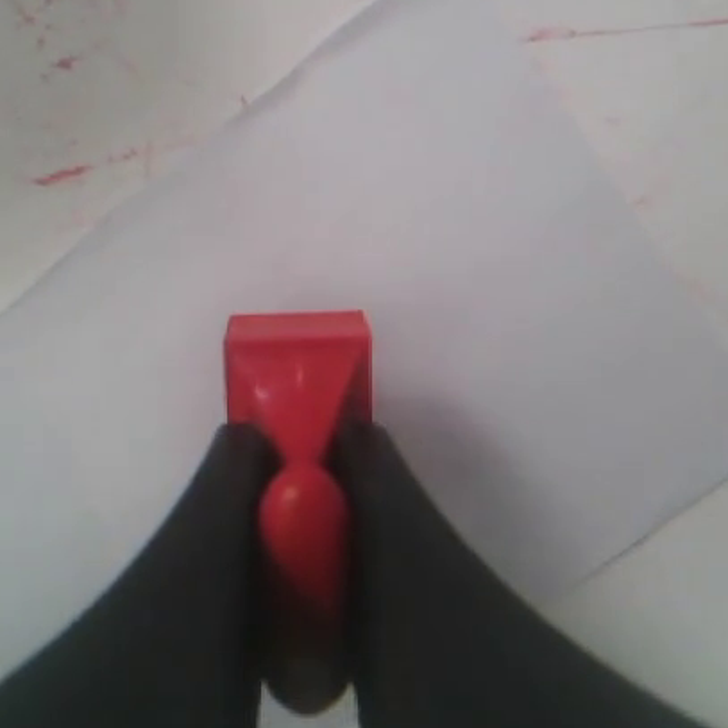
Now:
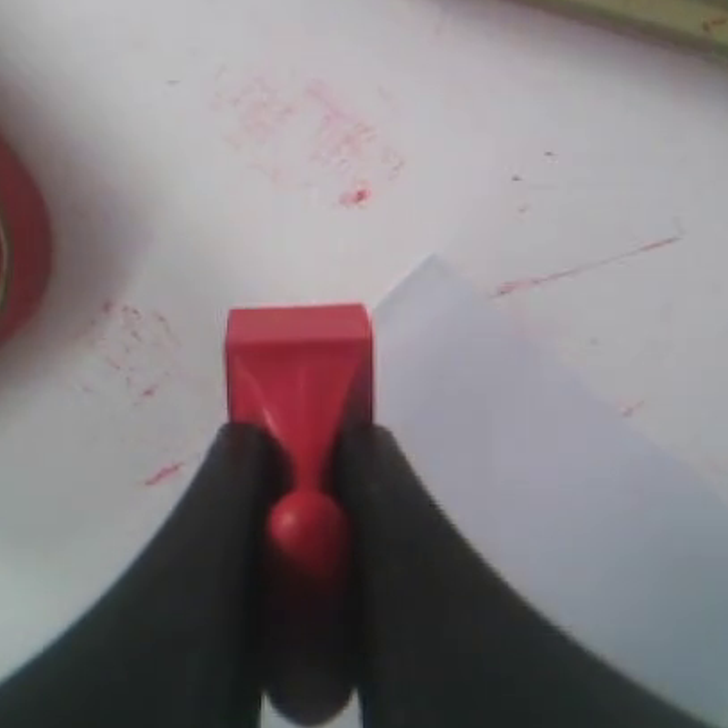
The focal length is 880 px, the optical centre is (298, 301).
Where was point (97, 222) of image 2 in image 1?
out of view
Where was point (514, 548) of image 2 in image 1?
[465, 340]
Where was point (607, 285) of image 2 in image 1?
[646, 56]
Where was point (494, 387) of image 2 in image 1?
[491, 150]
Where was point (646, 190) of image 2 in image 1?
out of view
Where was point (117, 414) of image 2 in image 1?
[18, 84]
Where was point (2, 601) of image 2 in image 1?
out of view
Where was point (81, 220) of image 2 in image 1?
out of view
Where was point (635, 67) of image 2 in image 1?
out of view
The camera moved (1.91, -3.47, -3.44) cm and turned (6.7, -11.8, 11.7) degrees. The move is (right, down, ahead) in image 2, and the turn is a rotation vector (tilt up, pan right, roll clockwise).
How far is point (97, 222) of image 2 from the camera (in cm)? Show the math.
Same point in image 1: out of view, so can't triangulate
Estimated depth ~ 18.2 cm
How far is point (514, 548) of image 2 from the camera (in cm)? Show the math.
Same point in image 1: (465, 340)
Lens distortion: small
With the camera's turn undone = (465, 340) rotated by (-6.7, 11.8, -11.7) degrees = (681, 393)
Shift in x = 681 - 514 = 167 px
Pixels from centre = 681 - 298 = 383 px
Depth = (focal length * move right - pixels from centre * move ahead) / shift = (880 * 1.91 - 383 * (-3.44)) / 167 = (1680.8 - (-1317.52)) / 167 = 2998.32 / 167 = 18.0 cm
